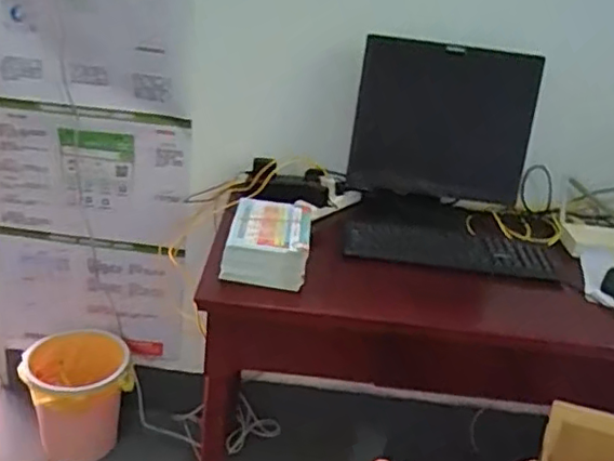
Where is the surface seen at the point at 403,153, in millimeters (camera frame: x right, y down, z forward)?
(208, -166, 1432)

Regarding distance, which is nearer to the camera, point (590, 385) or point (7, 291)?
point (590, 385)

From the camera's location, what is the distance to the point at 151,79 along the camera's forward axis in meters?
1.440

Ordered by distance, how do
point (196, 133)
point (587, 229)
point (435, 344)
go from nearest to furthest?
1. point (435, 344)
2. point (587, 229)
3. point (196, 133)

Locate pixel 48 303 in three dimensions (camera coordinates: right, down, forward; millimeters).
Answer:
(-669, 188, 1701)

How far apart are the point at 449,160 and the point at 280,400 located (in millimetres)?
809

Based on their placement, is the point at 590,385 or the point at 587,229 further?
the point at 587,229

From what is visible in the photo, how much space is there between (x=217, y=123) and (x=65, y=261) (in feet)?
1.694

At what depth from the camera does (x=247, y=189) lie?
57.27 inches

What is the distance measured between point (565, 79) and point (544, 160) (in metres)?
0.185

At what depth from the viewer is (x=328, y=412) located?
1.823m

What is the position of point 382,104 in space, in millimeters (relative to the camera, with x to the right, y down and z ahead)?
(154, -258, 1365)

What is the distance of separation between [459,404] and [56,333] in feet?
3.449

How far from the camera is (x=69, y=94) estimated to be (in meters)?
1.460

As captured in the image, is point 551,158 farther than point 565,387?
Yes

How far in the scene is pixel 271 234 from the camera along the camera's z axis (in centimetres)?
117.2

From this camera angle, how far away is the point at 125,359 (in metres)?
1.582

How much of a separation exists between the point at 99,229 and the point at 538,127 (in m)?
1.037

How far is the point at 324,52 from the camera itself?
1.459 m

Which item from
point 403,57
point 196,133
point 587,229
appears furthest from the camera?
point 196,133

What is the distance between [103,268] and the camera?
5.370ft

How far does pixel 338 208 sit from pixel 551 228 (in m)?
0.462

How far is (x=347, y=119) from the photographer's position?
1634mm
